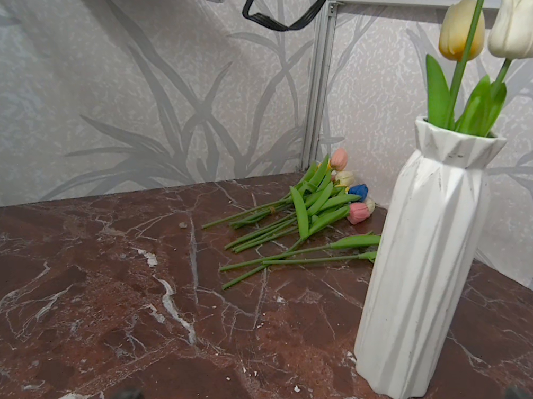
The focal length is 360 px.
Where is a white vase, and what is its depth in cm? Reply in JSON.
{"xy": [438, 199], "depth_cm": 28.2}
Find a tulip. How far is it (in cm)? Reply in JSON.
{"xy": [516, 35], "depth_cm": 23.4}
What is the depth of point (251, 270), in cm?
48.7
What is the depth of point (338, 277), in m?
0.514
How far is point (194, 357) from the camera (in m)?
0.350
